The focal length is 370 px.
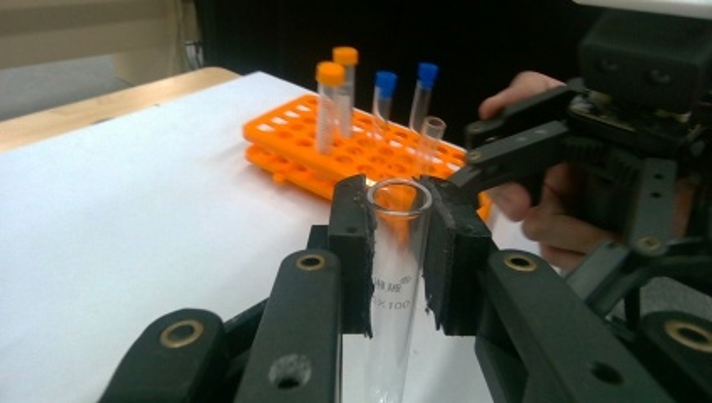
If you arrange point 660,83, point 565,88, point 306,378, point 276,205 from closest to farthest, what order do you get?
point 306,378, point 660,83, point 565,88, point 276,205

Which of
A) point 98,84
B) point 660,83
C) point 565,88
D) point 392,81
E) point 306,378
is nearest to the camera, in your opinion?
point 306,378

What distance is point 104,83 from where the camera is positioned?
75.00 inches

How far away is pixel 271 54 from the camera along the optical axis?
139.3 cm

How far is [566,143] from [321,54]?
1.20 m

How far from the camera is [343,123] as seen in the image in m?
0.36

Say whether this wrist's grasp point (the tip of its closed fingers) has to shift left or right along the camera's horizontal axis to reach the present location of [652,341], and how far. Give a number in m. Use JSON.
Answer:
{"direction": "right", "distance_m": 0.034}

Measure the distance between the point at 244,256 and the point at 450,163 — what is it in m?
0.21

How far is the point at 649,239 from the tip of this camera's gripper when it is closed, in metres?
0.09

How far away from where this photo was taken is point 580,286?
0.12 meters

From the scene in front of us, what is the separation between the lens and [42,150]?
1.153 ft

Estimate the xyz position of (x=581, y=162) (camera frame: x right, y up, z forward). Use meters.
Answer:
(0.107, 0.019, 0.171)

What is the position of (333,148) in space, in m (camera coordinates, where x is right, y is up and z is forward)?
(-0.021, 0.050, 0.345)

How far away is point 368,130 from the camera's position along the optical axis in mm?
390

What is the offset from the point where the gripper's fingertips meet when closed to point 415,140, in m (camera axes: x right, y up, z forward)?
(0.054, 0.073, 0.277)

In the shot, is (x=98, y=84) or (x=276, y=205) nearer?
(x=276, y=205)

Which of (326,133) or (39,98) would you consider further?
(39,98)

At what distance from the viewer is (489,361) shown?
0.233 ft

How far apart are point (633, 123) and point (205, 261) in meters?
0.28

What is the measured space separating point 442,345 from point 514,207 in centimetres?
12.2

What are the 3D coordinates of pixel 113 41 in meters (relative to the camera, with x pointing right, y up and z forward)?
(-0.984, 0.652, 1.467)

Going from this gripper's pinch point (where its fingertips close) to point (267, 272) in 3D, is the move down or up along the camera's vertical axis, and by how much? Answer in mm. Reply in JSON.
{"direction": "down", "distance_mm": 48}

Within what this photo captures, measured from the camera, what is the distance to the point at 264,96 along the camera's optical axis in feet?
1.73

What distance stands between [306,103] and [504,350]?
1.267ft

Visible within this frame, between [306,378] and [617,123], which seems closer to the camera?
[306,378]

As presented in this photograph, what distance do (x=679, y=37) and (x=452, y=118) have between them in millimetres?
936

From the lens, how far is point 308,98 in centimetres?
43.0
